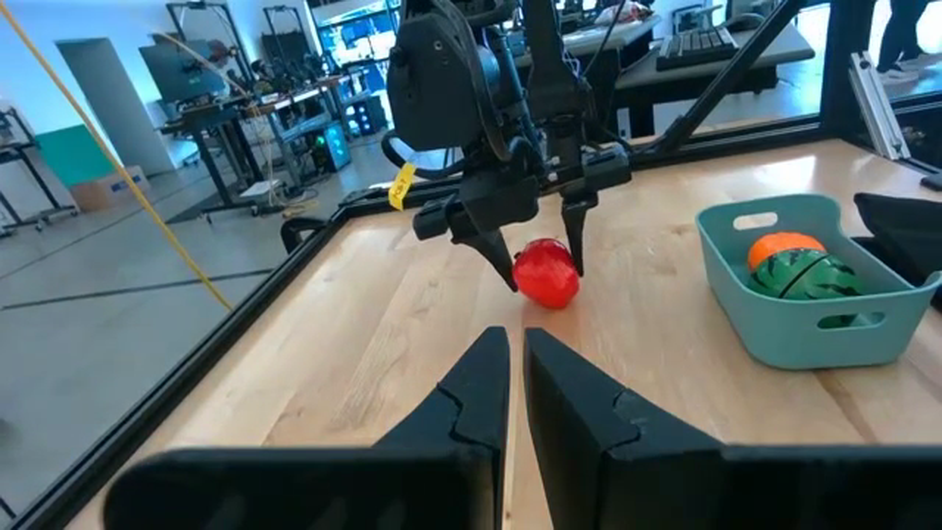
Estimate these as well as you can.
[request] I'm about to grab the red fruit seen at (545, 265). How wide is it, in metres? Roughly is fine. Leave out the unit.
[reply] 0.06
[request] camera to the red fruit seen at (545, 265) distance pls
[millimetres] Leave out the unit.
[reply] 410
